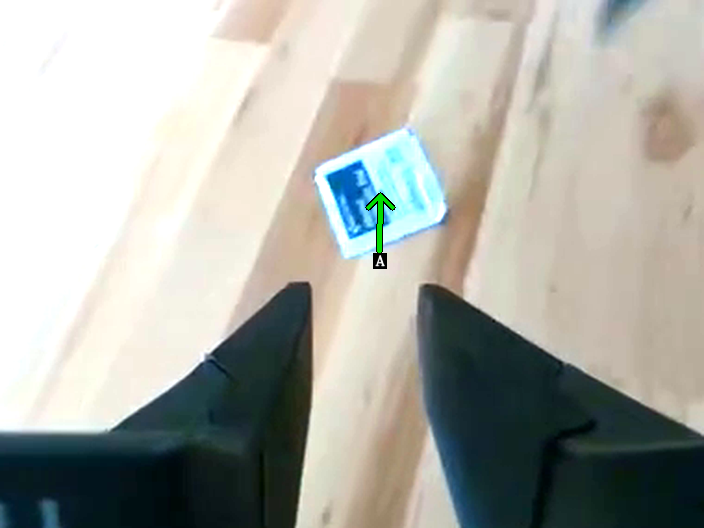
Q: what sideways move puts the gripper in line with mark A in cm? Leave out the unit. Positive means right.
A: 1.6
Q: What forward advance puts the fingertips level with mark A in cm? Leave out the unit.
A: 15.3
